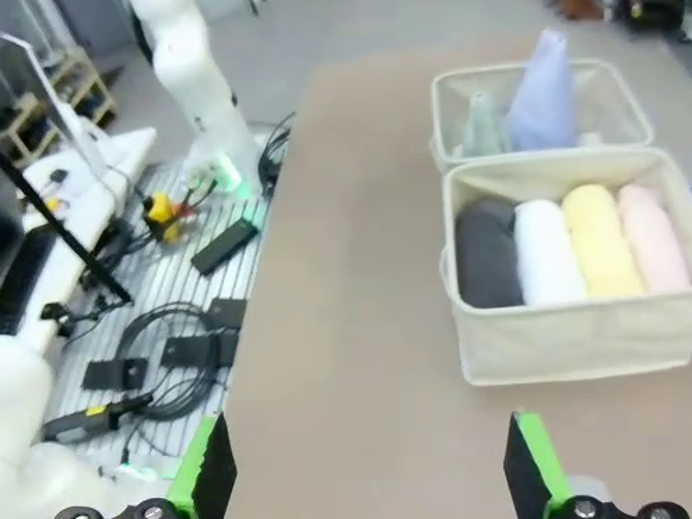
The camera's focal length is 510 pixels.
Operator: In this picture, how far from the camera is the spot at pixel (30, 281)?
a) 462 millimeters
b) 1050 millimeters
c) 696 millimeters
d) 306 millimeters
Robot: b
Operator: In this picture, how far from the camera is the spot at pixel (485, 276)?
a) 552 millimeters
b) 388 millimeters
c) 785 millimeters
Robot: a
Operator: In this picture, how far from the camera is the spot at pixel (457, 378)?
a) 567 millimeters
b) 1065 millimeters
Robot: a
